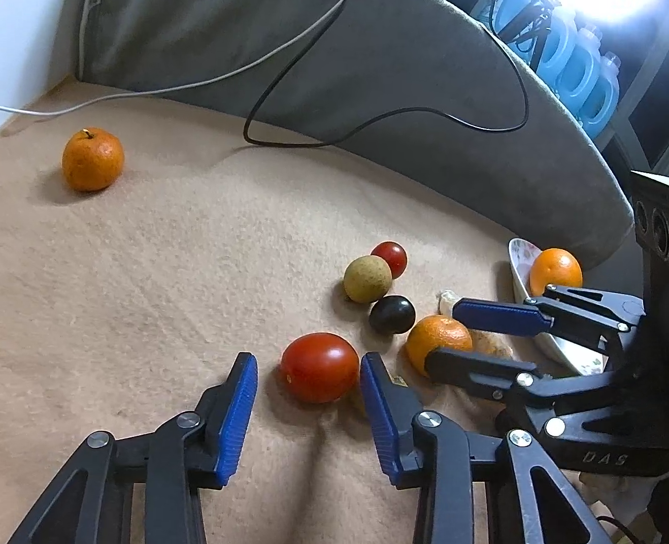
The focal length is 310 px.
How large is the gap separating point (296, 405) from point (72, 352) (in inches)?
3.83

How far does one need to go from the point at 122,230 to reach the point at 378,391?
14.2cm

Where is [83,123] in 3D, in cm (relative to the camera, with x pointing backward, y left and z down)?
(-16.3, 19.0, -11.8)

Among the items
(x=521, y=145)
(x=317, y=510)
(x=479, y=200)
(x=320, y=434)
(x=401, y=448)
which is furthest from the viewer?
(x=479, y=200)

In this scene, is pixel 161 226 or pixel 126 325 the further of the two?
pixel 161 226

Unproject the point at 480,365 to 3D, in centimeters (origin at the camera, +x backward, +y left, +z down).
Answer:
(-12.4, -6.6, 4.1)

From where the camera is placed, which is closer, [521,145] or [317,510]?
[317,510]

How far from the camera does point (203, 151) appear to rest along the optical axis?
20.1cm

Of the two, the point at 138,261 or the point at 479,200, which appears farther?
the point at 479,200

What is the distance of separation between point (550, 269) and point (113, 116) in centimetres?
42.4

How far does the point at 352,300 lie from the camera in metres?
0.18

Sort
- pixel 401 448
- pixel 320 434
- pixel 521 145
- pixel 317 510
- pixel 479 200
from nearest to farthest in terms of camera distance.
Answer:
1. pixel 401 448
2. pixel 317 510
3. pixel 320 434
4. pixel 521 145
5. pixel 479 200

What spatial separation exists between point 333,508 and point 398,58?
0.32 metres

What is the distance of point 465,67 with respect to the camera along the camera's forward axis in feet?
0.76

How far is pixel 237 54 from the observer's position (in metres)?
0.22

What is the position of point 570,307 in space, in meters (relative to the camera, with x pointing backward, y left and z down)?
(-0.144, -0.139, 0.019)

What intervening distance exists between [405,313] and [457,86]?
234 millimetres

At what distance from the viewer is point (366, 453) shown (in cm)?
12.2

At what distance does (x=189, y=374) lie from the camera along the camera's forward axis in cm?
11.0

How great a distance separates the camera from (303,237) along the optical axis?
191 millimetres

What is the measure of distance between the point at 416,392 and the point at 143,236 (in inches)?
6.53

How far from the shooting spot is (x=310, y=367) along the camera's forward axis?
11.7 cm

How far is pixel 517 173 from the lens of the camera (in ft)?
1.06
